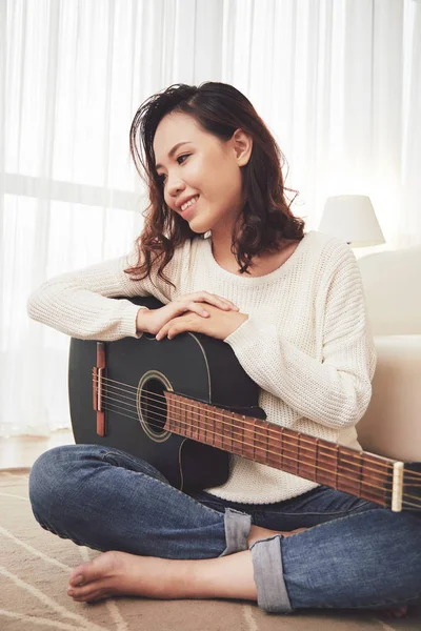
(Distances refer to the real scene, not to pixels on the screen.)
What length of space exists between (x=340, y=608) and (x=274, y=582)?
12 centimetres

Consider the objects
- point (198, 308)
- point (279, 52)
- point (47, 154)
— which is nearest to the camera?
point (198, 308)

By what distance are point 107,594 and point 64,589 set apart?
0.36 ft

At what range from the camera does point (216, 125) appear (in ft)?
4.27

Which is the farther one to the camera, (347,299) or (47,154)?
(47,154)

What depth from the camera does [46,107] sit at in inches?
107

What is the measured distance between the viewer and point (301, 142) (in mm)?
3504

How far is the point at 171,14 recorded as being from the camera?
2.99 metres

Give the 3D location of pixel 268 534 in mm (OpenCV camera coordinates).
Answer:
(100, 375, 1105)

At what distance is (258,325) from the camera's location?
113 centimetres

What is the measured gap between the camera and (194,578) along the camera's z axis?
1.04 meters

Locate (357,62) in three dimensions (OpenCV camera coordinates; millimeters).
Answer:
(825, -1422, 3629)

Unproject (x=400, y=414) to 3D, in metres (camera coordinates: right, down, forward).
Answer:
(0.38, 0.20, 1.28)

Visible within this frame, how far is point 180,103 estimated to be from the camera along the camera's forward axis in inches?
52.9

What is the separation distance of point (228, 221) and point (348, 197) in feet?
6.37

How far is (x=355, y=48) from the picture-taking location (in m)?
3.63

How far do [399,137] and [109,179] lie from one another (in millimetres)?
1831

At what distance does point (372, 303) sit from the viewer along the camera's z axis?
1822 mm

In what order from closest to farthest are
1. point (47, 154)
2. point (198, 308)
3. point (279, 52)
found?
point (198, 308) → point (47, 154) → point (279, 52)

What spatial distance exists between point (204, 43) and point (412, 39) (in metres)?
1.47

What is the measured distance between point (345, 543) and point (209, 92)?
90 centimetres

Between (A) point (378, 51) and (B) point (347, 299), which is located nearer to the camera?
(B) point (347, 299)

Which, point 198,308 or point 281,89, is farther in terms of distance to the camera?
point 281,89
